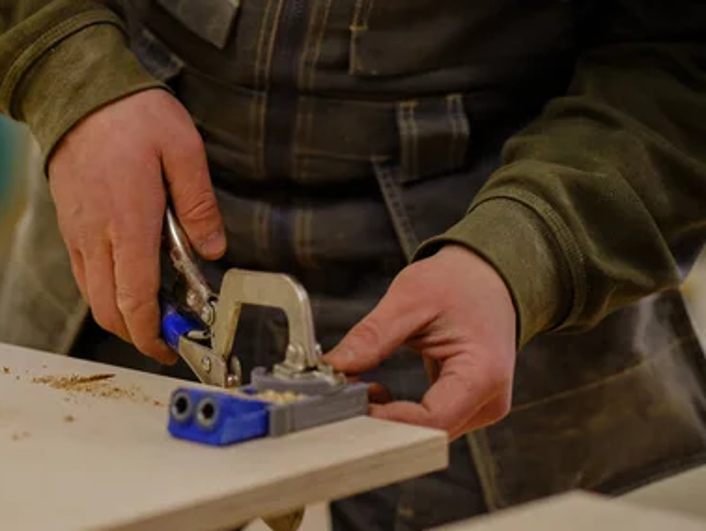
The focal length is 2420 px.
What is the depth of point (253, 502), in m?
1.260
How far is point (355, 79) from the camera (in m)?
1.600
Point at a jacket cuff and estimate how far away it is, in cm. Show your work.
Location: (516, 260)
Edge pixels: (473, 208), (564, 316)
Size in the image = sqrt((564 - 473)^2 + (316 - 208)^2) = 141 px
True size: about 8.6 cm
Depth = focal length * true size / size in the image = 2420 * 8.6 / 141 = 147.6 cm
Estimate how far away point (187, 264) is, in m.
1.493
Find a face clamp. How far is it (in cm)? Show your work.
Location: (219, 369)
Edge pixels: (167, 215), (301, 518)
Size in the image = sqrt((301 - 167)^2 + (518 - 215)^2) = 331 px
True size: about 18.8 cm
Depth = focal length * true size / size in the image = 2420 * 18.8 / 331 = 137.5 cm
